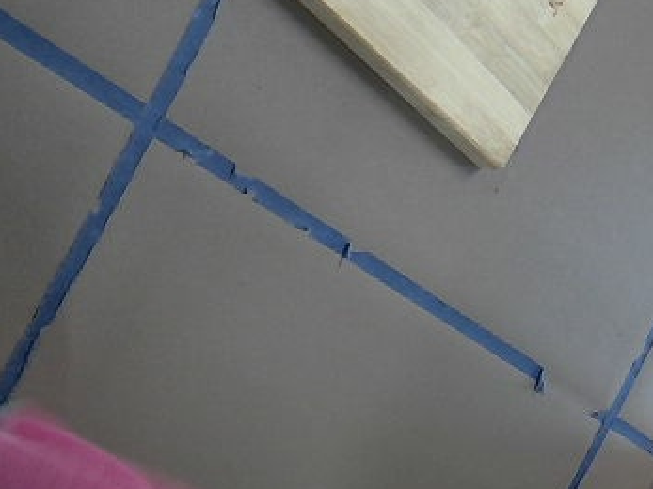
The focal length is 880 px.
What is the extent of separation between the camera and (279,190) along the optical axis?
0.430m

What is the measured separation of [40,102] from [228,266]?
115 mm

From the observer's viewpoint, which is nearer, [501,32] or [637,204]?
[501,32]

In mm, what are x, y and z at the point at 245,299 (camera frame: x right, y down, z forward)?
(-40, 27, 431)

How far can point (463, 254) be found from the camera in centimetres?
50.4

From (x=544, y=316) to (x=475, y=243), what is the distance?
0.271 feet

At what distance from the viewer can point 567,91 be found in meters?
0.525

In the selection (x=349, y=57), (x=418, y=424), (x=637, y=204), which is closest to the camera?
(x=349, y=57)

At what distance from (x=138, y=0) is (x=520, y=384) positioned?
0.328m

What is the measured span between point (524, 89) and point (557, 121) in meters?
0.051

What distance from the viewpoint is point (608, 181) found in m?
0.560

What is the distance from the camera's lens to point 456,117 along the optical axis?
0.463 m

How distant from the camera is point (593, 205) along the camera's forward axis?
21.91 inches

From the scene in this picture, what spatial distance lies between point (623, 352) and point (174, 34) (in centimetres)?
38.3

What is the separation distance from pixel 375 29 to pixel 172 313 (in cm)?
16.5

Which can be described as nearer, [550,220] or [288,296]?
[288,296]

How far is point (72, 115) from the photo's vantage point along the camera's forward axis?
369mm

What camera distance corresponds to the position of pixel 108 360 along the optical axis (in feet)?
1.299

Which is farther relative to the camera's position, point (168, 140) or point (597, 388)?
point (597, 388)

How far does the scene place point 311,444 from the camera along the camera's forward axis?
47.0 centimetres

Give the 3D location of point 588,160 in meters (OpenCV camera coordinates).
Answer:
(0.159, -0.050, 0.546)

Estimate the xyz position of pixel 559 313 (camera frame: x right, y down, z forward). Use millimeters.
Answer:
(148, 44, 560)

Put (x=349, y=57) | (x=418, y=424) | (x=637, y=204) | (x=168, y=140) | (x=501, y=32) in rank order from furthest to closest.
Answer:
(x=637, y=204) → (x=418, y=424) → (x=501, y=32) → (x=349, y=57) → (x=168, y=140)
